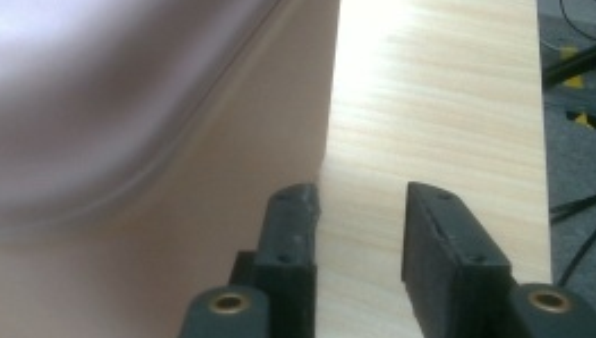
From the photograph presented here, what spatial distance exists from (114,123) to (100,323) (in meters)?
0.061

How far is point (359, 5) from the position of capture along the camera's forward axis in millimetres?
355

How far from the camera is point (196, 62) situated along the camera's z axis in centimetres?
10.2

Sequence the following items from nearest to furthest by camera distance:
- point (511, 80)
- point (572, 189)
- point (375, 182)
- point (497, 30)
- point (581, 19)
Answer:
point (375, 182) < point (511, 80) < point (497, 30) < point (572, 189) < point (581, 19)

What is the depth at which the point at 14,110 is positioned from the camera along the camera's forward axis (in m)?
0.081

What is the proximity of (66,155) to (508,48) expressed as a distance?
30.6 cm

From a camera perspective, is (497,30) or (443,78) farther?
(497,30)

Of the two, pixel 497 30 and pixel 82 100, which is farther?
pixel 497 30

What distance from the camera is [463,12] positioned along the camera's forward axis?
1.147ft

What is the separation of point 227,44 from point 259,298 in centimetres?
6.0

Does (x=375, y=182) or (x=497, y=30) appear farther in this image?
(x=497, y=30)

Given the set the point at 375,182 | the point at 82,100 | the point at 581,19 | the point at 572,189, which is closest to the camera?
the point at 82,100

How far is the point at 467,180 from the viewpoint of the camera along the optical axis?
24.8 centimetres

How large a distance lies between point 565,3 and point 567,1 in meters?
0.014

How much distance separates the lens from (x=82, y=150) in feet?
0.280

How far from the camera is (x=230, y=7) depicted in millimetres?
109

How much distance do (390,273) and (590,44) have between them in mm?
1400

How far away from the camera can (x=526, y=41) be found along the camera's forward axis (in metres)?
0.326

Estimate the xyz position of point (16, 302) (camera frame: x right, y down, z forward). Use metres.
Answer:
(-0.076, 0.036, 0.134)

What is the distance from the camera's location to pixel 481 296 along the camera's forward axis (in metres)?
0.073

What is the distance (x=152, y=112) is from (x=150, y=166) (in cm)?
1.0

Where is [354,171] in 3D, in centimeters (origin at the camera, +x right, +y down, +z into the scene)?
(2.9, 0.1, 25.3)

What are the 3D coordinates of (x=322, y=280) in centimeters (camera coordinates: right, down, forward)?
(1.1, 4.8, 21.2)
